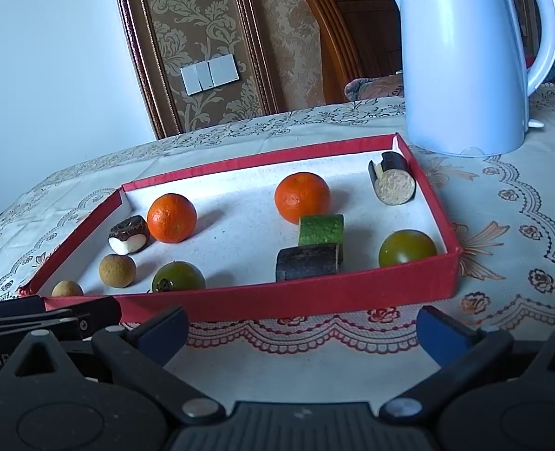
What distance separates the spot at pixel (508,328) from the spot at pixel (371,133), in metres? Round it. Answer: approx 0.34 m
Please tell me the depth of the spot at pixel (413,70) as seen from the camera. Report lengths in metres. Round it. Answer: 0.33 m, roughly.
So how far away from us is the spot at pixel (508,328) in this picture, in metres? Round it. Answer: It's 0.14 m away.
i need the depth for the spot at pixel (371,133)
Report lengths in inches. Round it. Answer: Close to 17 in.
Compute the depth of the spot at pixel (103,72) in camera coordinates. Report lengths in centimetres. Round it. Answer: Close to 86 cm.
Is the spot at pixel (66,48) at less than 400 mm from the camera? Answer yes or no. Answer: No
